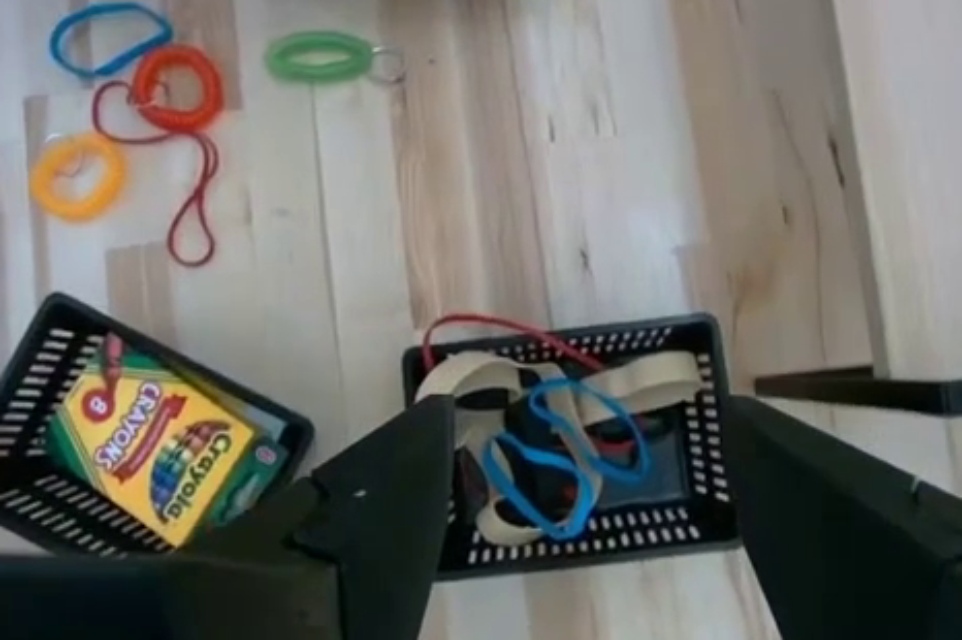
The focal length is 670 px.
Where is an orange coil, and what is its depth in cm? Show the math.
Pixel: (168, 56)
Edges: (134, 96), (219, 82)
Span in the image = √((219 - 134)² + (96 - 82)²) = 86 px
Actual span ≈ 5.2 cm
Distance = focal length × actual span / span in the image = 670 × 5.2 / 86 = 40.5 cm
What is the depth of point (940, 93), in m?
0.239
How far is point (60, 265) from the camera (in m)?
0.391
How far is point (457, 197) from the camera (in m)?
0.390
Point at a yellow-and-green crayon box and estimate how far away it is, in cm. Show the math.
Pixel: (182, 461)
Edges: (118, 505), (202, 390)
Span in the image = √((202 - 118)² + (505 - 390)²) = 142 px
Actual span ≈ 7.3 cm
Distance = focal length × actual span / span in the image = 670 × 7.3 / 142 = 34.4 cm
